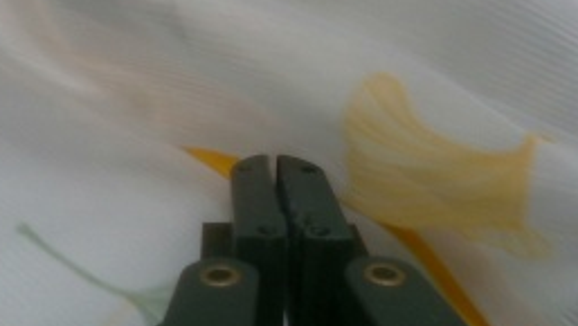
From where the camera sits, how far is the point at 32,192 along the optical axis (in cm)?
11.8

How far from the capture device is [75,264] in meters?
0.108

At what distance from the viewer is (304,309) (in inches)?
3.07

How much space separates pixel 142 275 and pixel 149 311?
0.034 feet

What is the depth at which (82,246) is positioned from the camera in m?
0.112

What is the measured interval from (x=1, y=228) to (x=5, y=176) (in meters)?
0.016

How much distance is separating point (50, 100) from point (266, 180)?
74mm

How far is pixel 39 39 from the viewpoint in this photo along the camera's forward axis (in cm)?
12.7

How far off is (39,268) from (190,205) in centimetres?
3.8

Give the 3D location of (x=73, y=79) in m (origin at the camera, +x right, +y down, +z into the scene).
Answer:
(-0.059, -0.023, 0.128)

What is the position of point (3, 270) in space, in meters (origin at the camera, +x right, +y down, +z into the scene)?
(-0.065, 0.025, 0.104)

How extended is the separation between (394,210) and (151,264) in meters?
0.058

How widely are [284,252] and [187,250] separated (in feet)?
0.147

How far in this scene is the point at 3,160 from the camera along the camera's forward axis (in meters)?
0.122

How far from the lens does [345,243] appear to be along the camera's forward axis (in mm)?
76

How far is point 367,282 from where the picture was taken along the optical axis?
0.069 m

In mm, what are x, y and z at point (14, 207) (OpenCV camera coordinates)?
(-69, 11, 115)

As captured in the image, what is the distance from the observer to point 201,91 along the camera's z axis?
0.384ft
